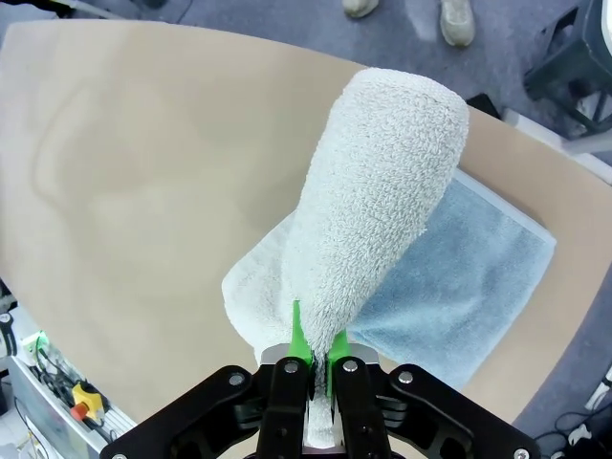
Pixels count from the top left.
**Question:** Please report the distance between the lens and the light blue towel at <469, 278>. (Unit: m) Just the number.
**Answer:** 0.271

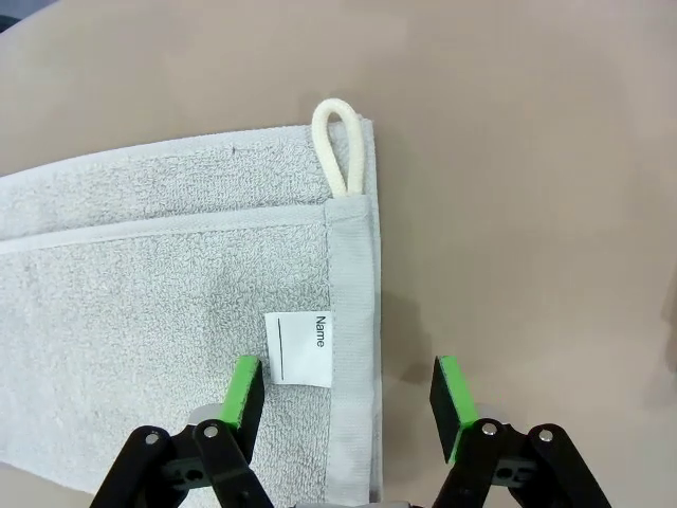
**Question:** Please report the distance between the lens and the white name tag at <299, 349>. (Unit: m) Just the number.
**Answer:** 0.151

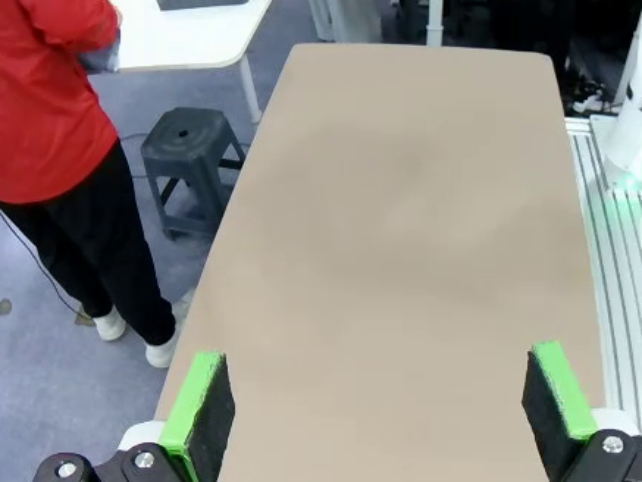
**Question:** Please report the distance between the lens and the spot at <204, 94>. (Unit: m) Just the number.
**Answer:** 2.612

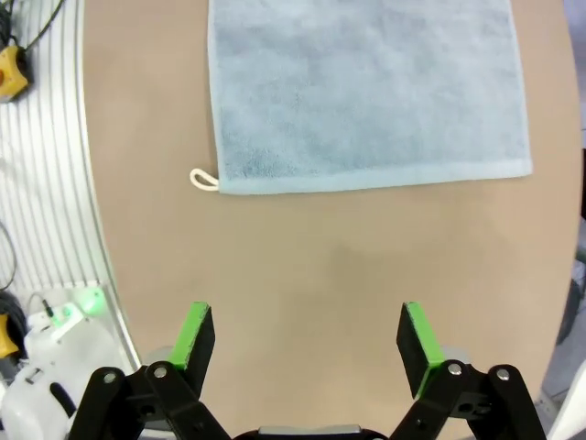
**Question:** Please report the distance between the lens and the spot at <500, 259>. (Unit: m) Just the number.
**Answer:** 0.340

